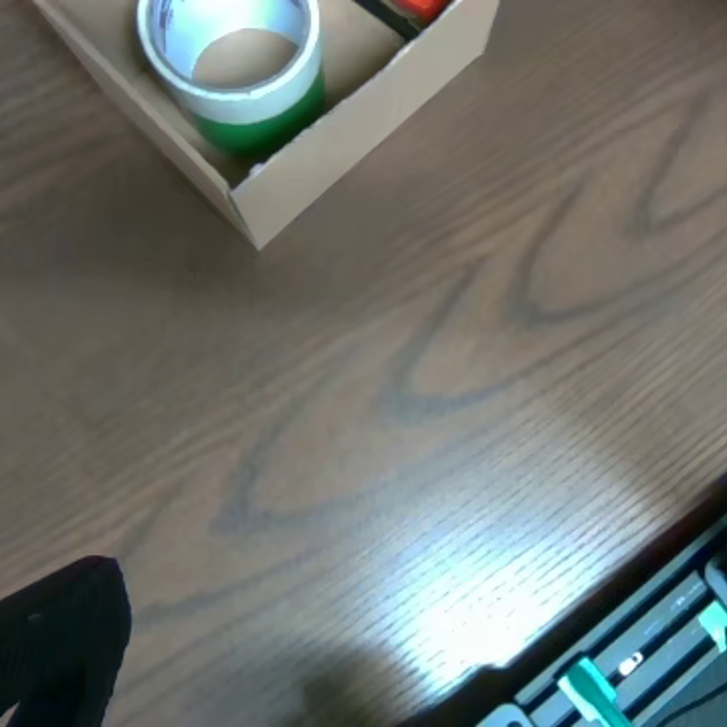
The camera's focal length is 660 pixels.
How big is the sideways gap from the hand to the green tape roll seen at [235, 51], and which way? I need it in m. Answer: 0.116 metres left, more or less.
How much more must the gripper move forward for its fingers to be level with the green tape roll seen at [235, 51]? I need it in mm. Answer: Roughly 373 millimetres ahead of the tips.
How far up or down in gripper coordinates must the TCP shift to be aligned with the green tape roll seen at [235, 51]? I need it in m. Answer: The gripper should go 0.069 metres up.
